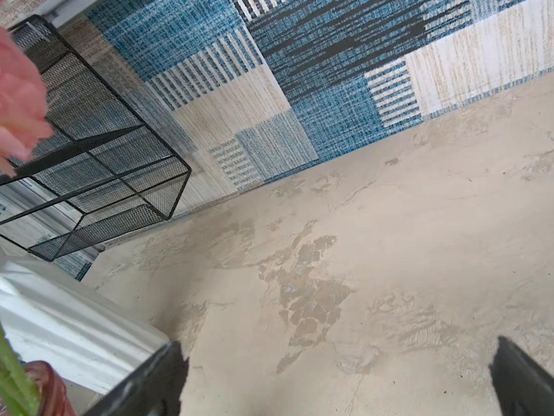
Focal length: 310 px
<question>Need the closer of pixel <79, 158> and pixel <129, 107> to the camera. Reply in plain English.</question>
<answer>Pixel <129, 107> sits closer.</answer>
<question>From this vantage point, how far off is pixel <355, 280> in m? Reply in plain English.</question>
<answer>I'd estimate 0.379 metres.</answer>
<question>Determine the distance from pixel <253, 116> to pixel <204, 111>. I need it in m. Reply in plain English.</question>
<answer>approx 0.092 metres</answer>
